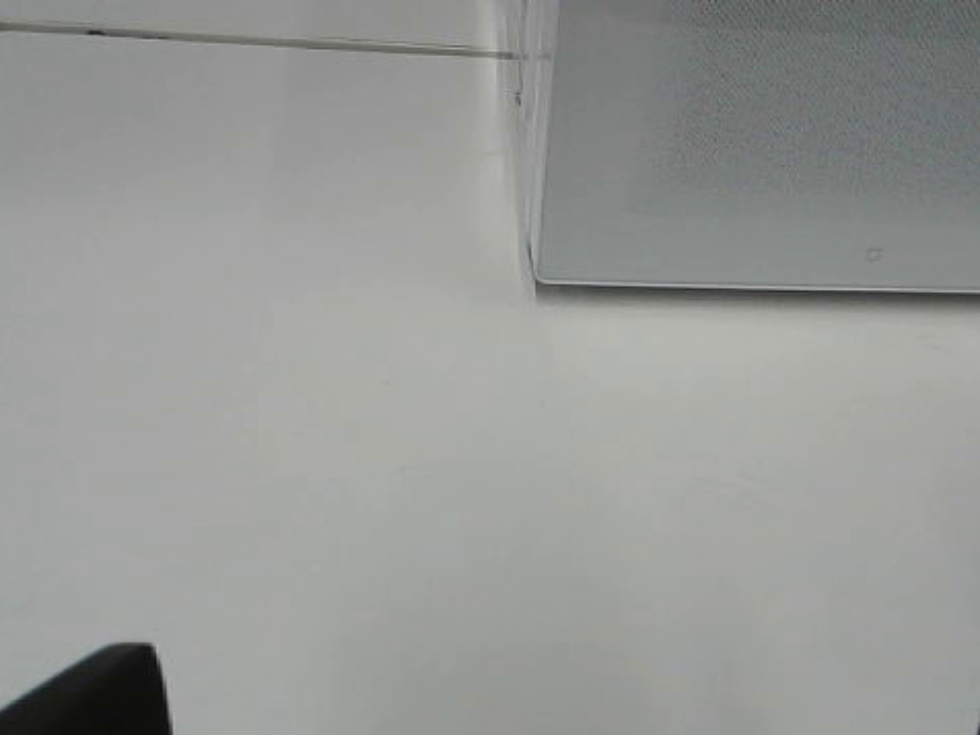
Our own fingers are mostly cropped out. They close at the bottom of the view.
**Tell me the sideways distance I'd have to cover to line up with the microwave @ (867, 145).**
right: 137 mm

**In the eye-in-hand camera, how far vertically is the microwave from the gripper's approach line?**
up: 37 mm

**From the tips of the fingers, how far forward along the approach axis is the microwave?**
about 386 mm

